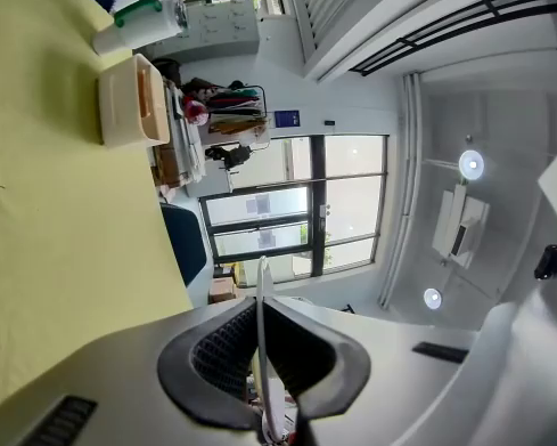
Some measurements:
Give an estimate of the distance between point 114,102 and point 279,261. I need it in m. 4.24m
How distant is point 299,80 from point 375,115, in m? 1.78m
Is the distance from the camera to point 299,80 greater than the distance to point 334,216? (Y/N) N
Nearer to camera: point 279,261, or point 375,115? point 375,115
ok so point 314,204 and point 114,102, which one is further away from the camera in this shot point 314,204
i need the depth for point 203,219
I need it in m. 3.41m
